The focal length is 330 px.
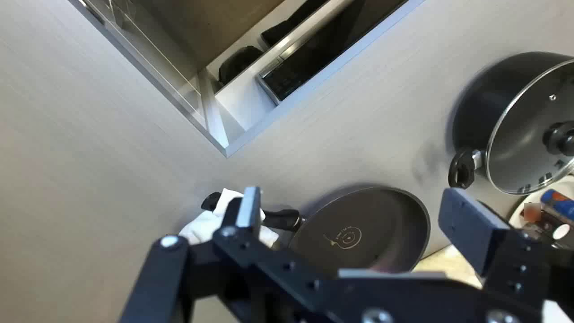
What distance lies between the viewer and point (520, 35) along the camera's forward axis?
0.588 metres

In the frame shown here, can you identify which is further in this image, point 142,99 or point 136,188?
point 136,188

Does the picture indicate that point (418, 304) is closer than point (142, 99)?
Yes

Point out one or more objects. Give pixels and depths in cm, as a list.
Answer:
- pot [489,94]: 57.2 cm
- lid [528,144]: 69.8 cm

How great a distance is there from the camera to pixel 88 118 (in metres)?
0.465

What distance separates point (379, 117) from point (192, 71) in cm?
74.7

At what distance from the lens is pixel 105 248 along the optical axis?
56.8cm

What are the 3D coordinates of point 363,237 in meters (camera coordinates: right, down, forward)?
(0.163, 0.161, 0.714)

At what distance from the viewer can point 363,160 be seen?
24.75 inches

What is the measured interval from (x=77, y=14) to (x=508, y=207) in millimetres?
945

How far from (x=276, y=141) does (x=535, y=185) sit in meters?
0.546

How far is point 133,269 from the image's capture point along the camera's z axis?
0.603 m

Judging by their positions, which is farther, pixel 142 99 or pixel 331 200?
pixel 331 200

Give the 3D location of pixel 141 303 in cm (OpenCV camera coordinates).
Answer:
(-3.7, 3.5, 8.3)

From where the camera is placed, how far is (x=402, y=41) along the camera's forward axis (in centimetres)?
54.2

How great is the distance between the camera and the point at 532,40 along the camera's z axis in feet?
1.960

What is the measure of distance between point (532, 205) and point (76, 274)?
1.009 meters

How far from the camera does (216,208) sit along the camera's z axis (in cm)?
47.7
